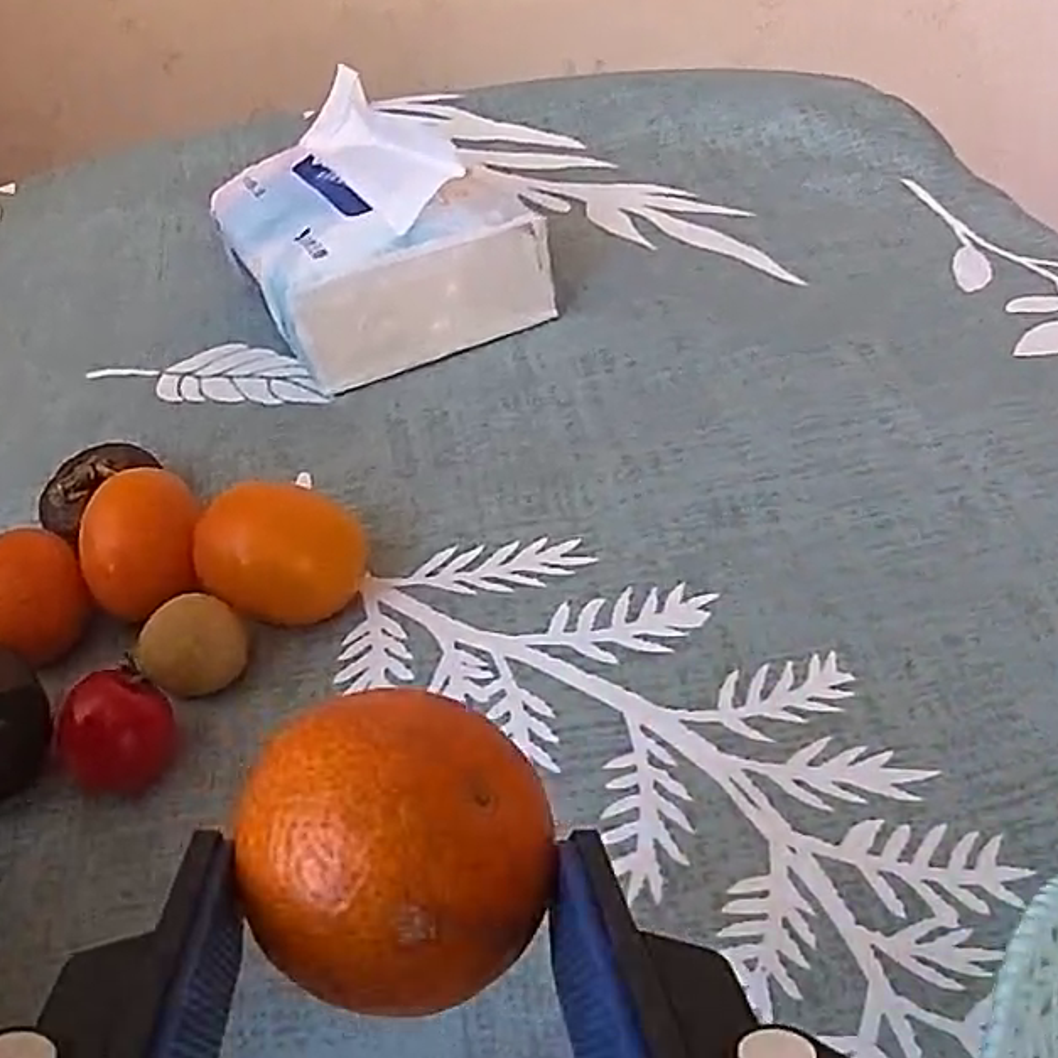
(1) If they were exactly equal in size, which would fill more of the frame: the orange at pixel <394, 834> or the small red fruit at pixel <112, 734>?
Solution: the orange
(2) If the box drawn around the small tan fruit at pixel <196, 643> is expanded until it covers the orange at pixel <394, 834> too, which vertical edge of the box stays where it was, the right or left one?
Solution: left
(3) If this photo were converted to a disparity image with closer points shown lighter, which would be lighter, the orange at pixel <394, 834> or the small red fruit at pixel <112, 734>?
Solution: the orange
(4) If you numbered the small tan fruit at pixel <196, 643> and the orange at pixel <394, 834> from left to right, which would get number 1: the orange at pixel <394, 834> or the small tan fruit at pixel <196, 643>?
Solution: the small tan fruit
